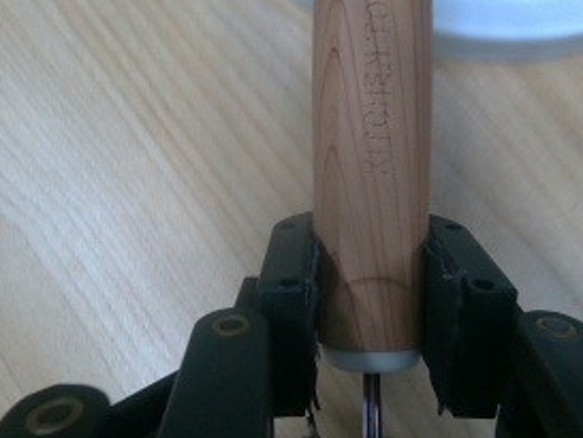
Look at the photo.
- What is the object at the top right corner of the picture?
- It is a pale, round-edged object, only partly in view, that could be a plate or bowl.
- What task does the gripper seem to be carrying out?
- It seems to be gripping a kitchen utensil by its handle.
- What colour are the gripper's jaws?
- Black
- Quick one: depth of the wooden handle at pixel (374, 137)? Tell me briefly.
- Close to 3.5 inches.
